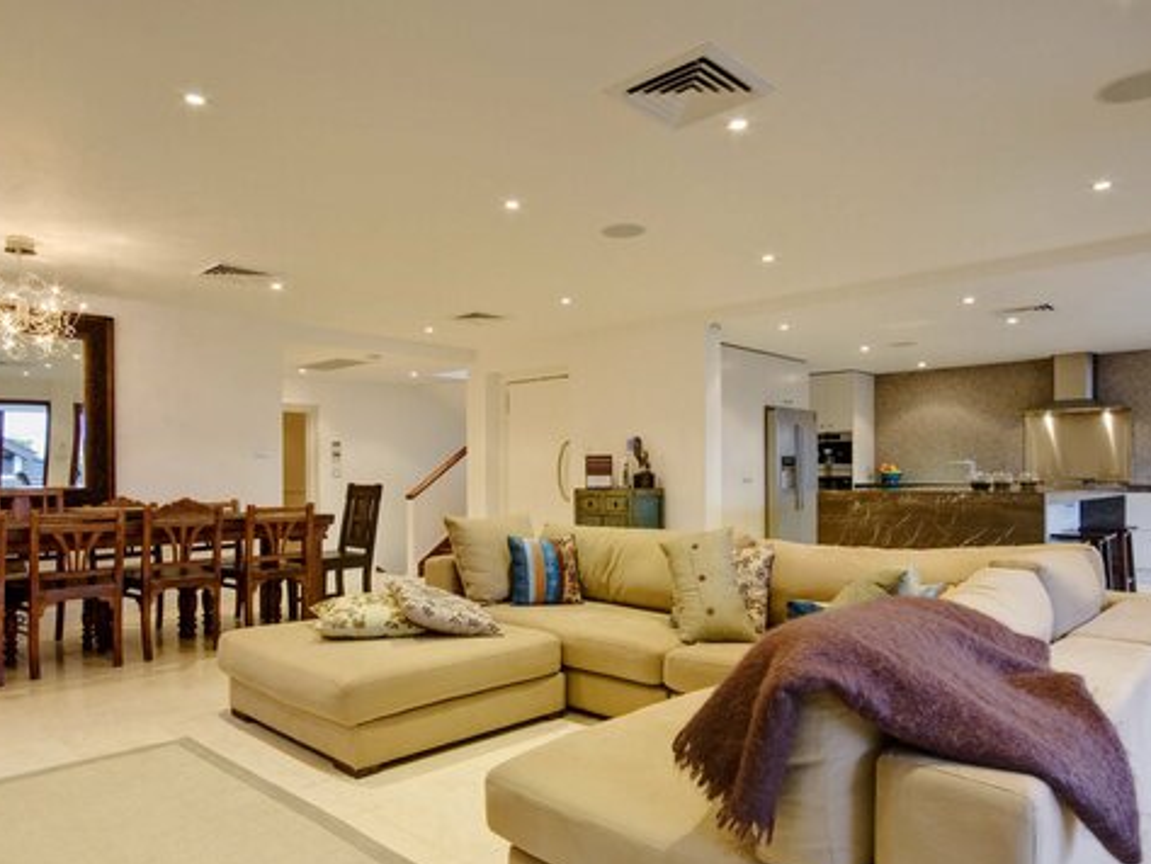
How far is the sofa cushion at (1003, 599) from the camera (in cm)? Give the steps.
Endpoints: (945, 589), (1053, 638)
Actual span: about 30.7 cm
Span in the image = sqrt((1053 - 945)^2 + (638 - 589)^2) = 119 px
Focal length: about 800 px
Depth = focal length * actual span / span in the image = 800 * 30.7 / 119 = 206.4 cm
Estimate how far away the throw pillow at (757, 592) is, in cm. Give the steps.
Endpoints: (757, 543), (757, 632)
Actual span: about 37.8 cm
Span in the image = 632 - 543 = 89 px
Depth = focal length * actual span / span in the image = 800 * 37.8 / 89 = 339.8 cm
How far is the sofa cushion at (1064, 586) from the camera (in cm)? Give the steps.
Endpoints: (1015, 547), (1084, 623)
Actual span: about 32.1 cm
Span in the image = sqrt((1084 - 1015)^2 + (623 - 547)^2) = 103 px
Depth = focal length * actual span / span in the image = 800 * 32.1 / 103 = 249.3 cm
